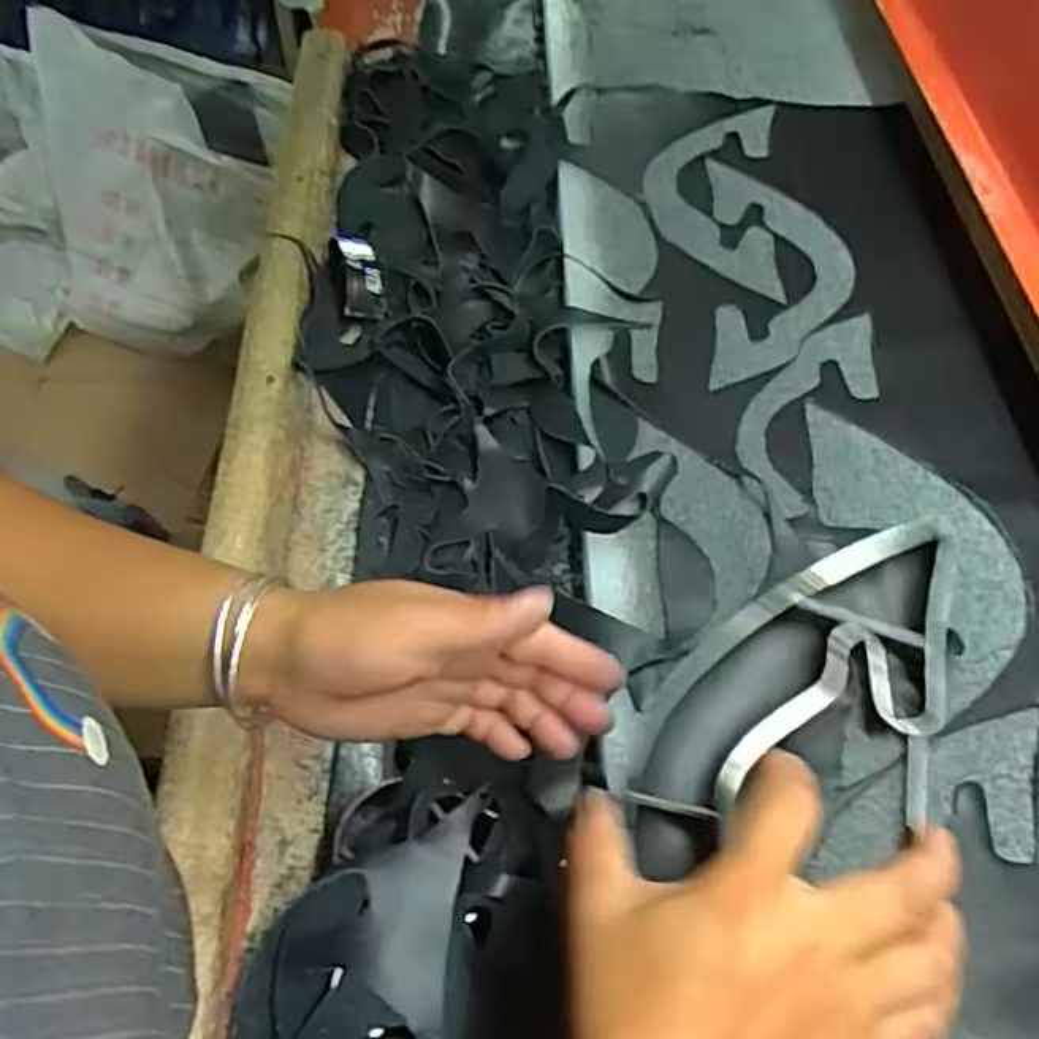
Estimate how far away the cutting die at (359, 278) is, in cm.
68.0
